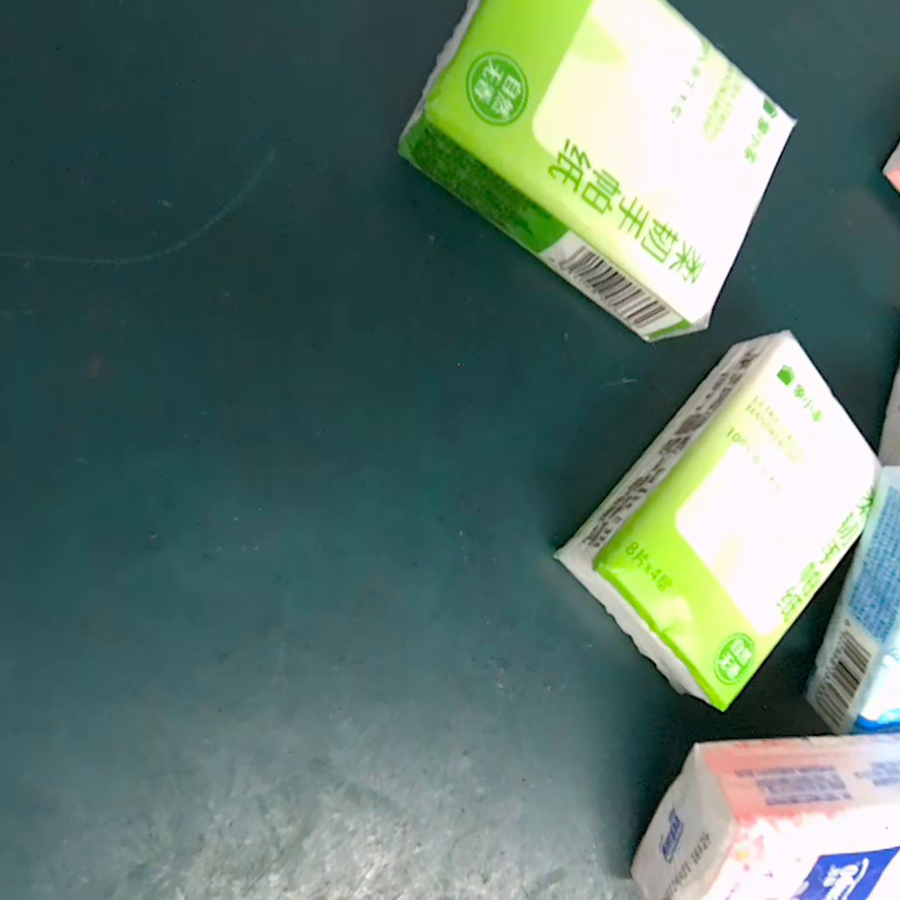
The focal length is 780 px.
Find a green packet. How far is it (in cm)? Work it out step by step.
Pixel: (604, 136)
Opposite edges: (465, 13), (747, 226)
Size in the image = √((747 − 465)² + (226 − 13)²) = 353 px
Real size ≈ 7.0 cm
Distance from the camera = focal length × real size / size in the image = 780 × 7.0 / 353 = 15.5 cm
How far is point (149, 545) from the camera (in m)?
0.160
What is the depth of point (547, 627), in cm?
19.6
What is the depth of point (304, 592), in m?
0.172
